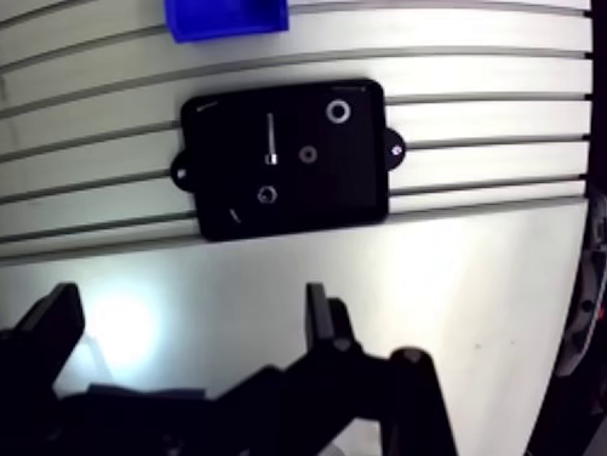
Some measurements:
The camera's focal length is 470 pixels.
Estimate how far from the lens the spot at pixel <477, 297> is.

0.546 m

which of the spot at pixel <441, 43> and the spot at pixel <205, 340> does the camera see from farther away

the spot at pixel <205, 340>

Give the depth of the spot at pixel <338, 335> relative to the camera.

0.136 m

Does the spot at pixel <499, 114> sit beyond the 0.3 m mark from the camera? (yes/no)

yes

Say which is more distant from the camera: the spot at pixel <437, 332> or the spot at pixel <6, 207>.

the spot at pixel <437, 332>

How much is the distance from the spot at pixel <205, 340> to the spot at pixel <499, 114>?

0.433 m

